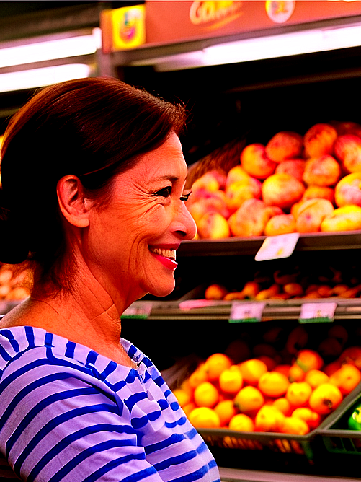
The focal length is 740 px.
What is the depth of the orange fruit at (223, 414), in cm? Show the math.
Edge pixels: (219, 402), (228, 424)
Real size ≈ 7.9 cm
Size in pixels = √((228 − 219)² + (424 − 402)²) = 24 px
Depth = focal length × real size ÷ size in pixels = 740 × 7.9 ÷ 24 = 243.6 cm
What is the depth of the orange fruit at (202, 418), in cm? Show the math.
Edge pixels: (188, 418), (219, 418)
Real size ≈ 10.0 cm
Size in pixels = 219 − 188 = 31 px
Depth = focal length × real size ÷ size in pixels = 740 × 10.0 ÷ 31 = 238.7 cm
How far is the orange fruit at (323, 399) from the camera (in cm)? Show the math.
Edge pixels: (335, 385), (314, 411)
Real size ≈ 10.3 cm
Size in pixels = √((335 − 314)² + (411 − 385)²) = 33 px
Depth = focal length × real size ÷ size in pixels = 740 × 10.3 ÷ 33 = 231.0 cm
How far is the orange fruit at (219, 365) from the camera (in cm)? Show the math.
Edge pixels: (228, 357), (207, 379)
Real size ≈ 10.6 cm
Size in pixels = √((228 − 207)² + (379 − 357)²) = 30 px
Depth = focal length × real size ÷ size in pixels = 740 × 10.6 ÷ 30 = 261.5 cm
